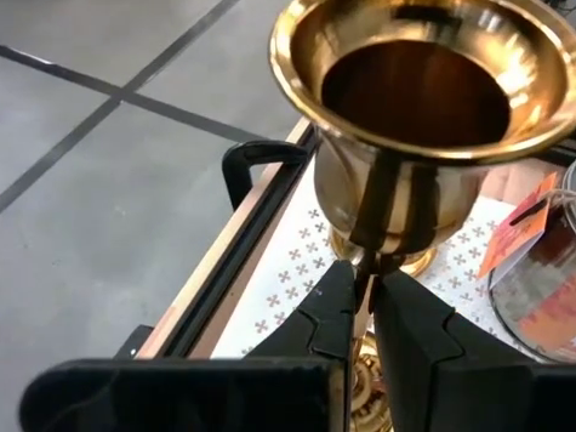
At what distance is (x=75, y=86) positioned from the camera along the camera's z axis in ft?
6.531

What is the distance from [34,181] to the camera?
166.9 cm

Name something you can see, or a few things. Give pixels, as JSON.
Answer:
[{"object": "slim gold candlestick", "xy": [433, 95]}]

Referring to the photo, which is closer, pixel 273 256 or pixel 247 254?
pixel 273 256

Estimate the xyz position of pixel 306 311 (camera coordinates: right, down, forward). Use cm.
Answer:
(0.4, 1.8, 7.6)

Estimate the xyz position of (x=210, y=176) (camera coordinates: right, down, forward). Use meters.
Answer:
(-0.304, -0.156, 1.603)

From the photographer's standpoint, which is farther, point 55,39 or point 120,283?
point 55,39

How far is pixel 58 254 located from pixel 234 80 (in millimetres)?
1073

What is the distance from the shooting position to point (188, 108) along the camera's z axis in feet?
6.046

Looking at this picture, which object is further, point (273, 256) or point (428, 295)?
point (273, 256)

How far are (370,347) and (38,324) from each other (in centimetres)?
143.3

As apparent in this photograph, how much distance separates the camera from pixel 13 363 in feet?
4.129

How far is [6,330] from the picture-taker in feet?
4.338

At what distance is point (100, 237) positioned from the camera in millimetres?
1489

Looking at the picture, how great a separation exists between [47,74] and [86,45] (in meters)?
0.270

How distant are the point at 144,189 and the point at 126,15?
1333 millimetres

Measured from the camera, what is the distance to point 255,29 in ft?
7.156

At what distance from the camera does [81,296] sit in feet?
4.464
